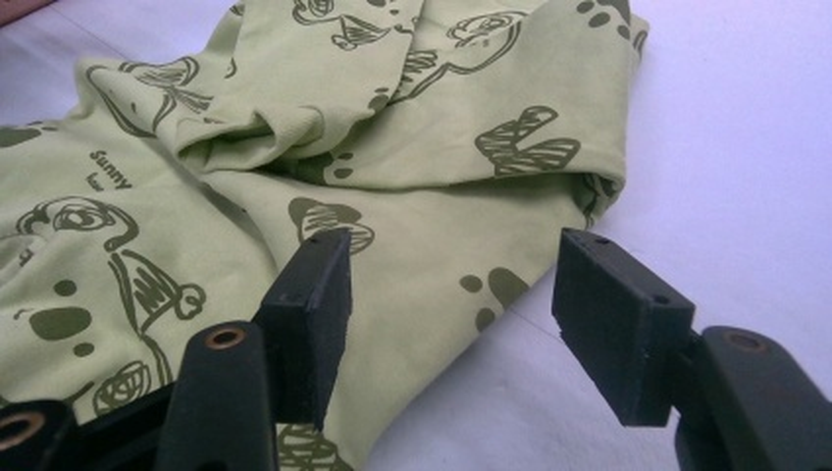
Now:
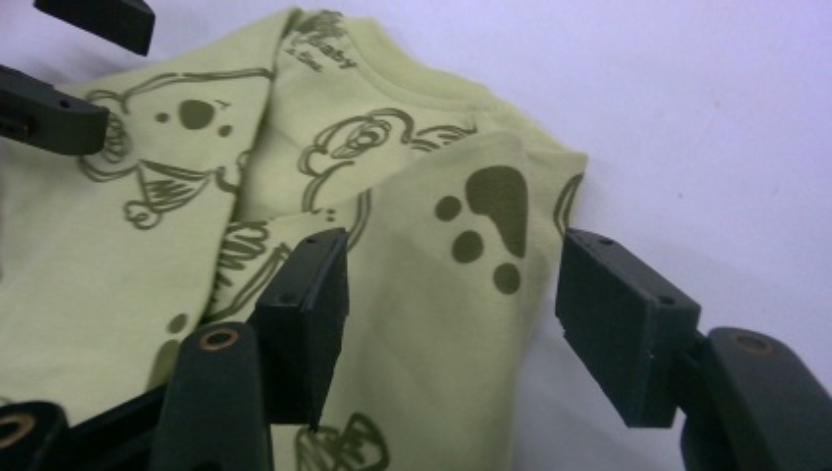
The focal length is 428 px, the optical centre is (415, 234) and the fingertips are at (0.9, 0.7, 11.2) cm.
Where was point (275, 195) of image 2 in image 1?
[435, 45]
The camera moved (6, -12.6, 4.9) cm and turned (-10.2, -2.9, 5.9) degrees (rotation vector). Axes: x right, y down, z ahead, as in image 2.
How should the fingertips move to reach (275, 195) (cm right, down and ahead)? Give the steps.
Match in image 1: (435, 45)
Lens distortion: small
Corrected for the turn = (435, 45) rotated by (10.2, 2.9, -5.9) degrees = (434, -58)
Parallax in y = -58 - 195 = -253 px
Pixels from centre = -58 - 234 = -292 px
Depth = (focal length · move down - pixels from centre · move ahead) / parallax = (428 · (-12.6) - (-292) · 4.9) / (-253) = (-5392.8 - (-1430.8)) / (-253) = -3962 / (-253) = 15.7 cm
Right of the camera = (x - centre x) · depth / focal length = (275 - 415) · 15.7 / 428 = -5.1 cm
Down from the camera = (y - centre y) · depth / focal length = (195 - 234) · 15.7 / 428 = -1.4 cm
From the fingertips = (right, down, depth) - fingertips = (-5.1, -1.4, 15.7) - (0.9, 0.7, 11.2) = (-6.0, -2.1, 4.5) cm
Between the fingers? no
